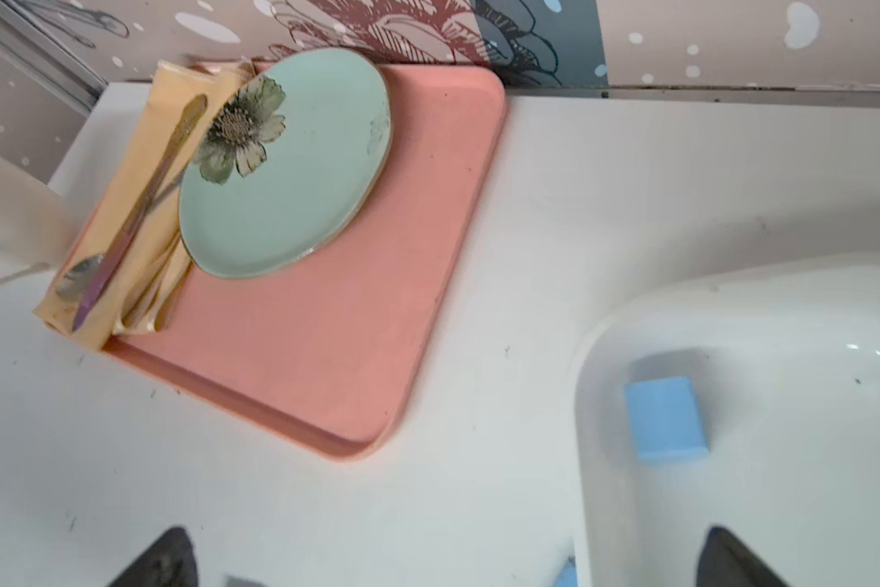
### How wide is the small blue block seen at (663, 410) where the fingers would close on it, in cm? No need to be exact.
3 centimeters

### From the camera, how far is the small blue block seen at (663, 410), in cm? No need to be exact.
25 centimeters

